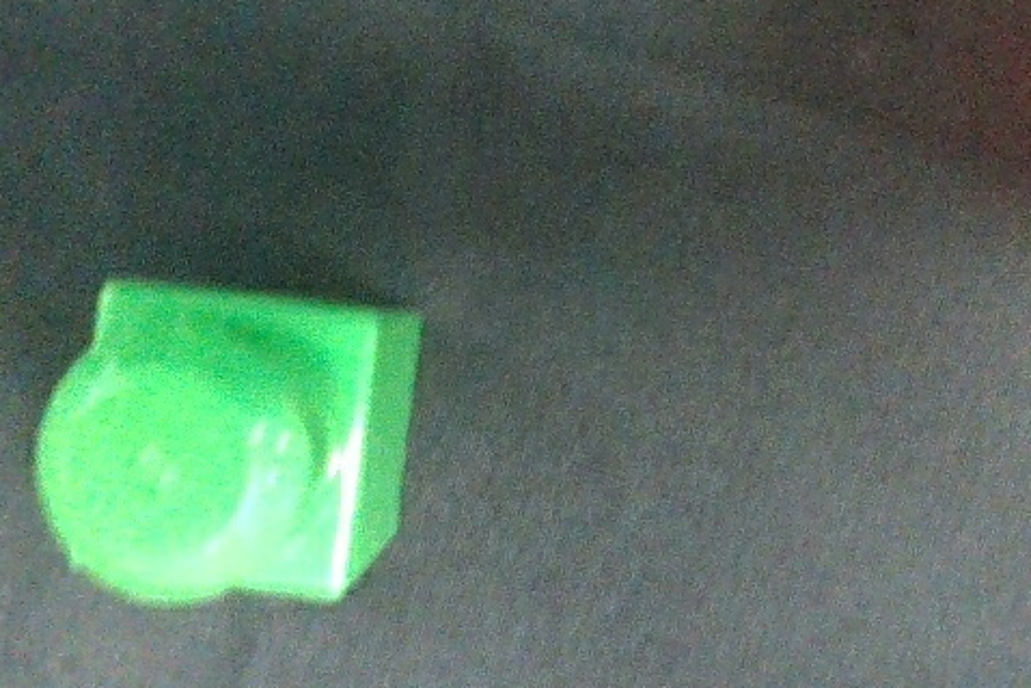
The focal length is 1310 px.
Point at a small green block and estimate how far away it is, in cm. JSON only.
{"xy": [221, 445], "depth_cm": 12.5}
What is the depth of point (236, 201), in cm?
18.4
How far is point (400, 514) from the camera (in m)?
0.183
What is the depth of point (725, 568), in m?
0.182
